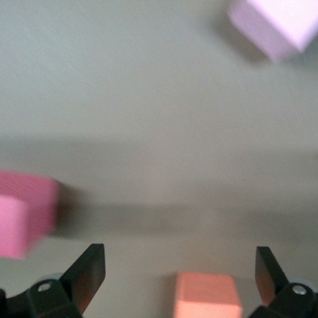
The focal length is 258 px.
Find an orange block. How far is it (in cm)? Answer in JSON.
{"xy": [207, 297], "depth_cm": 26.1}
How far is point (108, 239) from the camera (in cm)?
29.3
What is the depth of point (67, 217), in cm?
28.4
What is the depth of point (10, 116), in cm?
25.7
